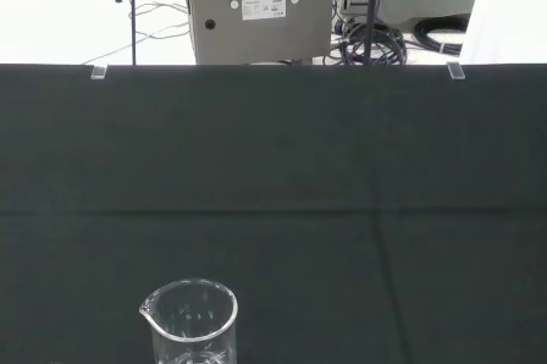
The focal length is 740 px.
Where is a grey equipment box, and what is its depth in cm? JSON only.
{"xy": [257, 5], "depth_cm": 201.6}
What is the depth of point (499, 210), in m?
0.815
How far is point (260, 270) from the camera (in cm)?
73.4
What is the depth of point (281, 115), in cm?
95.7
